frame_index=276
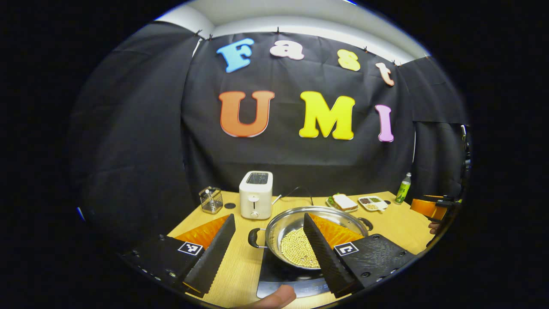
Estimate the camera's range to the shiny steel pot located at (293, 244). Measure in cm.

29.5

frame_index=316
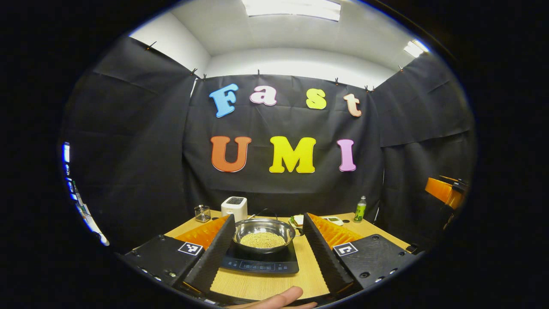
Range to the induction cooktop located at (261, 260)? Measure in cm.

33.4

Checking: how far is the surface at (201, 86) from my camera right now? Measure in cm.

104.5

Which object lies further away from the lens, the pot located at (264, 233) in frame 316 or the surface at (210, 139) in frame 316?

surface at (210, 139) in frame 316

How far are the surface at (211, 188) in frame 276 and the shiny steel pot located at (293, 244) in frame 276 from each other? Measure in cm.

39.7

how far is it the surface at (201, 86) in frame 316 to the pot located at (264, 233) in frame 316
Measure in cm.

144.5

